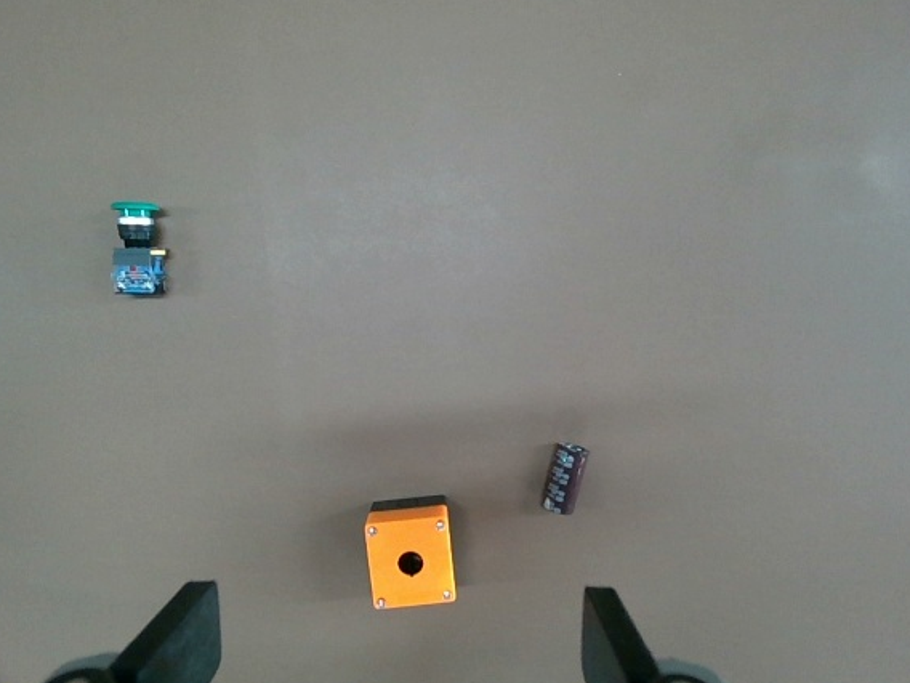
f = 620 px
Does the end effector have to travel left to line up with the orange box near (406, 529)? (yes/no)
yes
Would the hand remain short of the orange box following a 10 in forward move along its axis? (yes/no)
yes
